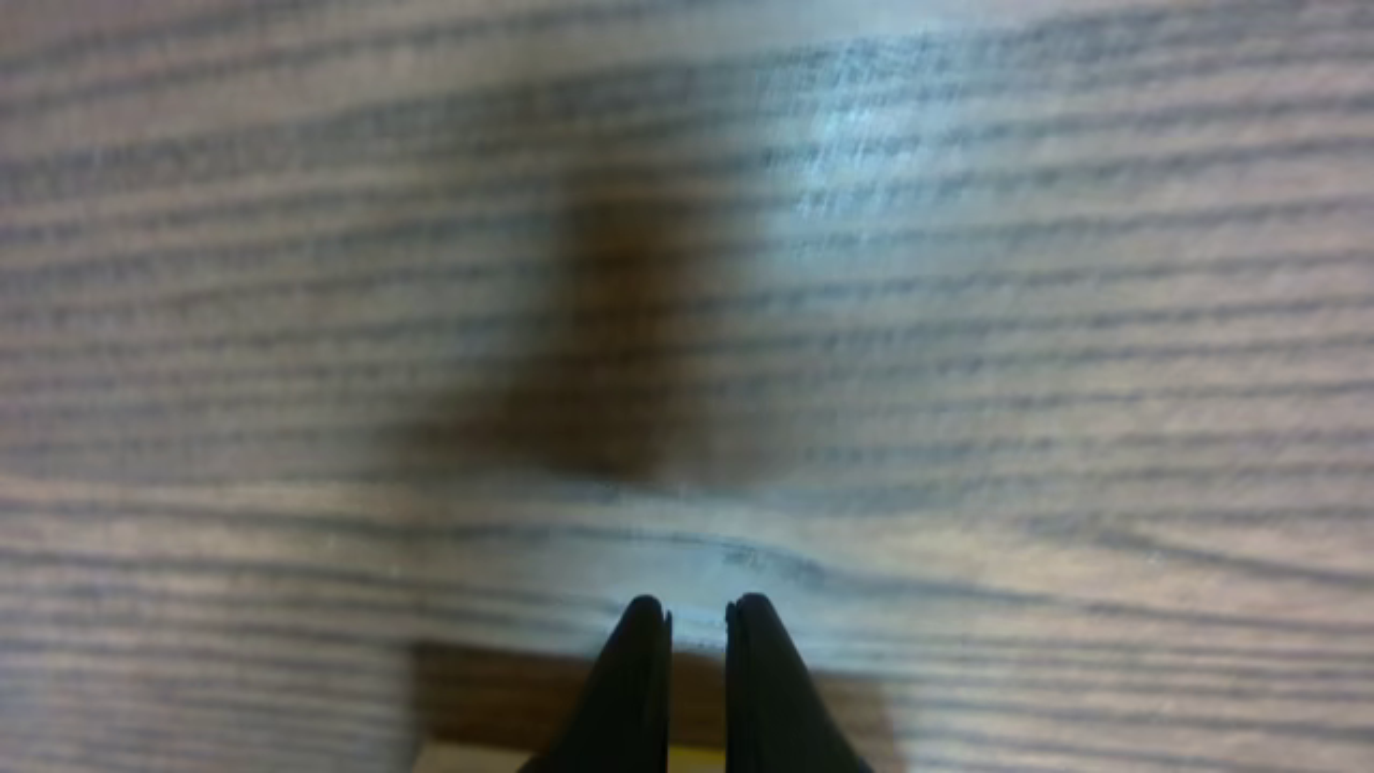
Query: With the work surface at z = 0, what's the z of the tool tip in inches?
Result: 1.0 inches
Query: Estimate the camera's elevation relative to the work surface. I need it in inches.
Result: 4.3 inches
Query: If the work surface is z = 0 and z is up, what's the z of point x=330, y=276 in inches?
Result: 0.0 inches
